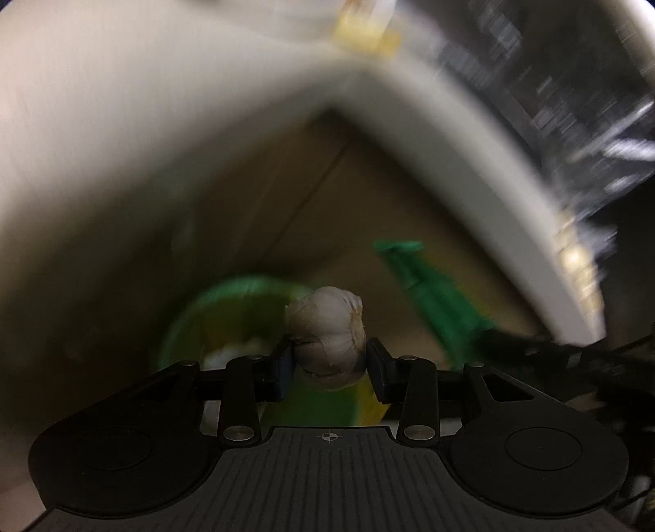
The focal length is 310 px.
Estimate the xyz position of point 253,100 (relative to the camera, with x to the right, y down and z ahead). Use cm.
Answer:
(-3.8, -8.4, 13.4)

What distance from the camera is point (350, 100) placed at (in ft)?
0.819

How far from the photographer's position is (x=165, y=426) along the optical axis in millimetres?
56

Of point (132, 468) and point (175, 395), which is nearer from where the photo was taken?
point (132, 468)

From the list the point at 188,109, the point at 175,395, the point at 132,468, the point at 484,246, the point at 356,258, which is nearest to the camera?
the point at 132,468

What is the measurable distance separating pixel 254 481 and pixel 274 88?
0.169 m

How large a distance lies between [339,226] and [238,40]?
0.274m

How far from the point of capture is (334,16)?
0.206m

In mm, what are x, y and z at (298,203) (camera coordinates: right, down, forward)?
(-40, -83, 389)

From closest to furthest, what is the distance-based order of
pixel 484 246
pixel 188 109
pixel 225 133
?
pixel 188 109, pixel 225 133, pixel 484 246

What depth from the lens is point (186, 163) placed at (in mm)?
127

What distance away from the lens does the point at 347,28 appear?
21.3 cm

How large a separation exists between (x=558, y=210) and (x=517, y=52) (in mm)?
207

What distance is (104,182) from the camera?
0.263 feet

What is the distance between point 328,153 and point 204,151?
0.663ft

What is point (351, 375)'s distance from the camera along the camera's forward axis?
13.1cm

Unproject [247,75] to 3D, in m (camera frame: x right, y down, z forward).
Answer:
(-0.039, -0.090, 0.119)

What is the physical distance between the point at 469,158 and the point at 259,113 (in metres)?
0.185

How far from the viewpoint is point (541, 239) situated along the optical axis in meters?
0.245

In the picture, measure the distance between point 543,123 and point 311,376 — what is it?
39.7cm

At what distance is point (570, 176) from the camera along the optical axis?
31.1cm

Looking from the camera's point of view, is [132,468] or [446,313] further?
[446,313]

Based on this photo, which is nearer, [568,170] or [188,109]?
[188,109]
